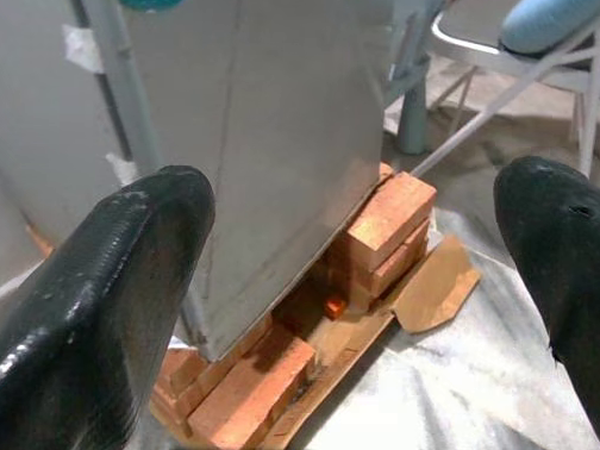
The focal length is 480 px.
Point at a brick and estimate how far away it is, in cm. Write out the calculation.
Position in the image: (232, 420)
Opposite edges: (231, 371), (279, 414)
Size in pixels = sqrt((279 - 231)**2 + (414 - 371)**2) = 64 px
Actual size ~ 9.9 cm
Distance from the camera = focal length * actual size / size in pixels = 480 * 9.9 / 64 = 74.2 cm
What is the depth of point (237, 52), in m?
0.435
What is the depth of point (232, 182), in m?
0.499
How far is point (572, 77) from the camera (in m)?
0.910
